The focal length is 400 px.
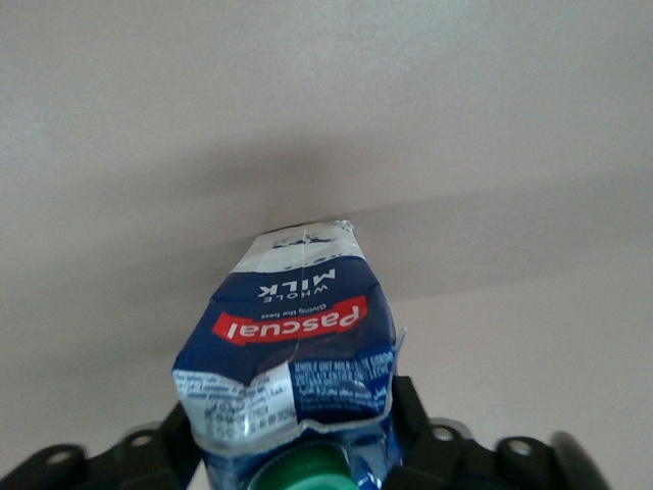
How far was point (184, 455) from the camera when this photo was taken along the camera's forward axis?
12.1cm

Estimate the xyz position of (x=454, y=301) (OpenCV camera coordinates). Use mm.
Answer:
(102, 45, 320)

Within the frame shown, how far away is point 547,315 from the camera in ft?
1.07

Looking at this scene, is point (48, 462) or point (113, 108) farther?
point (113, 108)

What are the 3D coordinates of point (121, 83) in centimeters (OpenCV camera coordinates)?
(-13.6, -10.8, 25.8)

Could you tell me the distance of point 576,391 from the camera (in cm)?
35.6

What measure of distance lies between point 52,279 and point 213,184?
15.5cm

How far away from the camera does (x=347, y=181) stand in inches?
11.14

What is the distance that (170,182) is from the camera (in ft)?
0.92

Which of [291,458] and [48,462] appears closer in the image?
[48,462]

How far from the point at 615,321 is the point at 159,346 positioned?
1.263ft

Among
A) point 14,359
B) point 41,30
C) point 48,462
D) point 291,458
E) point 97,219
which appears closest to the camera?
point 48,462

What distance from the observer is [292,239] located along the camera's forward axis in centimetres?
27.2

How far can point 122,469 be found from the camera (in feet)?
0.32

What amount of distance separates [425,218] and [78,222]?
0.26m

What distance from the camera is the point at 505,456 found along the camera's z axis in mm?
99

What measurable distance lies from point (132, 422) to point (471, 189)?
35.9cm

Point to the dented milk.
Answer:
[291,338]
